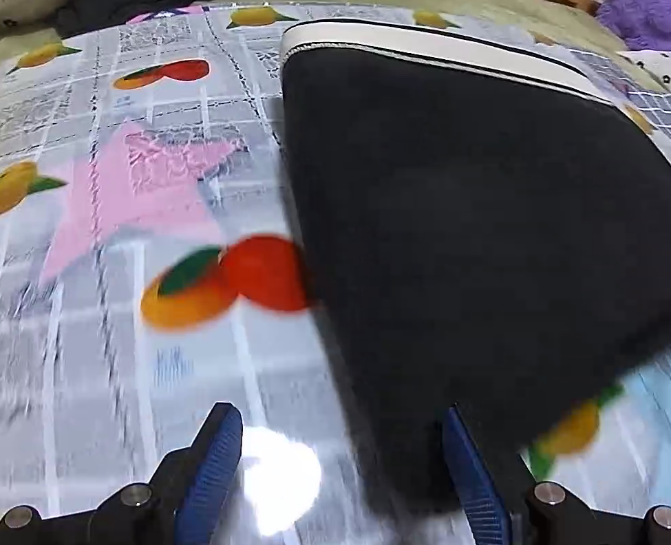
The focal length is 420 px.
Find the depth of the spot at (371, 471).
5.6 inches
Which is farther away in this picture, the spot at (68, 467) or the spot at (153, 345)?
the spot at (153, 345)
What distance separates the spot at (569, 511) from the camera?
2.5 inches
Let me know the depth of the spot at (344, 195).
7.3 inches
Camera-wise, the spot at (523, 274) or the spot at (400, 51), which is closer?
the spot at (523, 274)
